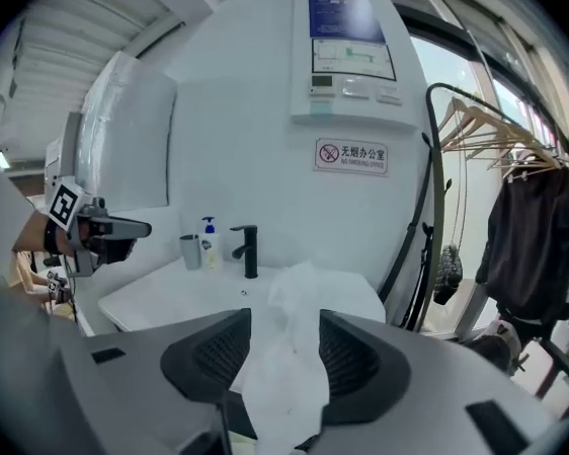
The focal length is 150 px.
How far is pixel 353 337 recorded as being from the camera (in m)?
0.065

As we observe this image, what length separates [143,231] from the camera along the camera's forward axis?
0.673 feet

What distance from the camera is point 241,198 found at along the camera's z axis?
1.883ft

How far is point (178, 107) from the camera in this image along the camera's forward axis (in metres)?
0.562

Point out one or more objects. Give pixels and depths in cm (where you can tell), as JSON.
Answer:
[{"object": "towel", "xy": [289, 356], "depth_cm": 23.2}, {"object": "dark coat", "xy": [533, 243]}]

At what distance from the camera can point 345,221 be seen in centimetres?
51.0

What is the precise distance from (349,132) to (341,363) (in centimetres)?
59.5

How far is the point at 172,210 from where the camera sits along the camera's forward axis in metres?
0.603

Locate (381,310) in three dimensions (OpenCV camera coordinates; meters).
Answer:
(0.221, 0.187, 0.286)

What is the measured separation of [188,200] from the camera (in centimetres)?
62.6

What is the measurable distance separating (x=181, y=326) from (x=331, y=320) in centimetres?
9.0

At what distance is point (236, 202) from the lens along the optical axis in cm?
58.1

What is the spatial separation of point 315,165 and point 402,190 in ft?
1.039

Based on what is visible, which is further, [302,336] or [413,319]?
[413,319]

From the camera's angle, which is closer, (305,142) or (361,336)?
(361,336)

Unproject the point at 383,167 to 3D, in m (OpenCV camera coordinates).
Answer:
(0.336, -0.206, 0.453)

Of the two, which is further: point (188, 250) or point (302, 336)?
point (188, 250)

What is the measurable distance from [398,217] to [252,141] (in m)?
0.597
